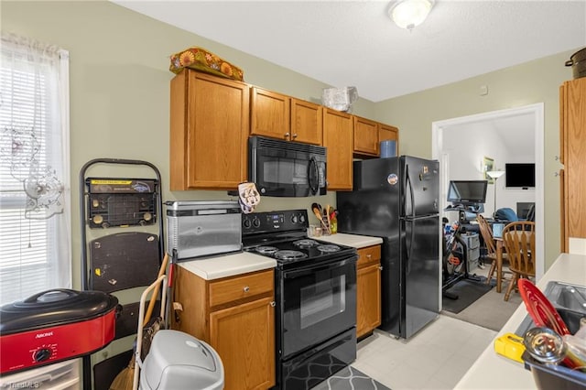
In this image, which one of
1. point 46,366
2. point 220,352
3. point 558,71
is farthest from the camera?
point 558,71

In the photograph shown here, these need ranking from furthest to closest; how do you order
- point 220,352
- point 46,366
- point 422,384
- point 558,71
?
point 558,71
point 422,384
point 220,352
point 46,366

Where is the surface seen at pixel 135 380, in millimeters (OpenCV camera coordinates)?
(-792, 930, 1437)

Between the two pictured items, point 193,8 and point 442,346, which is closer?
point 193,8

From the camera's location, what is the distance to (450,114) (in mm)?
3211

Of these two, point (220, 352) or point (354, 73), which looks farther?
point (354, 73)

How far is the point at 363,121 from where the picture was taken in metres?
3.12

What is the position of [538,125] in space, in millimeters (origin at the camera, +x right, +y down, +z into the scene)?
(2272, -639, 2646)

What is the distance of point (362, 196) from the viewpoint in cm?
295

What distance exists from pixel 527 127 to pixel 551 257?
5.08 m

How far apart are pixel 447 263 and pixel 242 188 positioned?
345 centimetres

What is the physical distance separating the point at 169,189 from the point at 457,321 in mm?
3146

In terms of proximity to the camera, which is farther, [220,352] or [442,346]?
[442,346]

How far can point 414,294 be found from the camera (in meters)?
2.75

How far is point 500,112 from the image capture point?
9.37 ft

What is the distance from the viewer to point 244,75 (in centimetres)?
256

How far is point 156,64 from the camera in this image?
2066 millimetres

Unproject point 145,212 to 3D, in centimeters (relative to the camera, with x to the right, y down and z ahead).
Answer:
(-102, 12, 198)

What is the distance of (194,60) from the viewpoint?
72.4 inches

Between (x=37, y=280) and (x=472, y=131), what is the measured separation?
6.99 meters

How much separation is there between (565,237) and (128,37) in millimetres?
3154

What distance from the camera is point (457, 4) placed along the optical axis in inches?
73.5

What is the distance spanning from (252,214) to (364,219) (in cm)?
120
